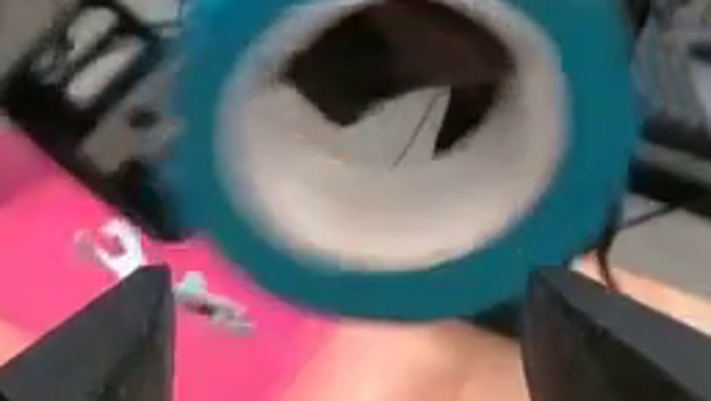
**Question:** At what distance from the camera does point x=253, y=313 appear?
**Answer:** ~0.573m.

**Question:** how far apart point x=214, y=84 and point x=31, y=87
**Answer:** ~0.093m.

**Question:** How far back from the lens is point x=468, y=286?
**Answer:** ~0.130m.

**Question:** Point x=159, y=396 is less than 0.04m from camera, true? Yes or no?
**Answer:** No.

